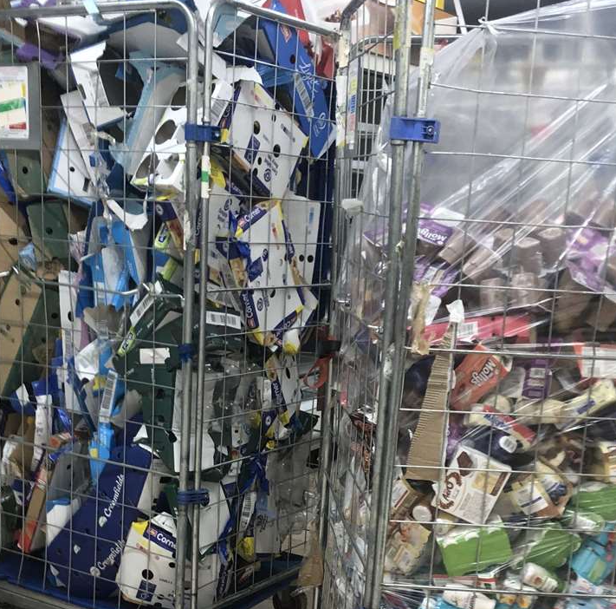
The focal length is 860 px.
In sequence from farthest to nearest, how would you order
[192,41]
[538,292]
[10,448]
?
[10,448], [192,41], [538,292]

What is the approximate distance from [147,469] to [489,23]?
4.82 ft

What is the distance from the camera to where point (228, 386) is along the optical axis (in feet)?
8.21

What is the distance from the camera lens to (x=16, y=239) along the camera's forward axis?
2608 mm

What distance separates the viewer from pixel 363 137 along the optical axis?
2.19 meters

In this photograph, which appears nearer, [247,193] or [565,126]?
[565,126]

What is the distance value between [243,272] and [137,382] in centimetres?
43

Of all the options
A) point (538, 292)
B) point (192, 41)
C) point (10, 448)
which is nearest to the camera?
point (538, 292)

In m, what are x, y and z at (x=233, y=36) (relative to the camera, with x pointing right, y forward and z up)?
(-0.20, 2.37, 0.72)

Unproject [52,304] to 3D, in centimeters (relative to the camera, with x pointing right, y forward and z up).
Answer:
(-78, 259, 0)

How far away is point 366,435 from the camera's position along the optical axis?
6.27 ft

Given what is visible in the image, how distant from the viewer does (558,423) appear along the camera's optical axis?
1772mm

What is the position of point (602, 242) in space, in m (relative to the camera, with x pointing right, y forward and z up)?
(0.59, 1.75, 0.12)

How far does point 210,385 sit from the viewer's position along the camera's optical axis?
2413 millimetres

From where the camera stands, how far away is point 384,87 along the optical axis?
6.37 ft

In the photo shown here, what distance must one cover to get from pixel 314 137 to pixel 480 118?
3.11ft

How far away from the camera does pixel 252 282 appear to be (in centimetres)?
247

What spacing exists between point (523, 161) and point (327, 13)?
1338 millimetres

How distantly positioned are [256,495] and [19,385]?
2.73 ft

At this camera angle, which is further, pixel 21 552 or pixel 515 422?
pixel 21 552

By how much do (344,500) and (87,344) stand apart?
921 millimetres

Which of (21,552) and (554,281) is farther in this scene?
(21,552)

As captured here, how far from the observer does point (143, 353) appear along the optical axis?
7.77 feet
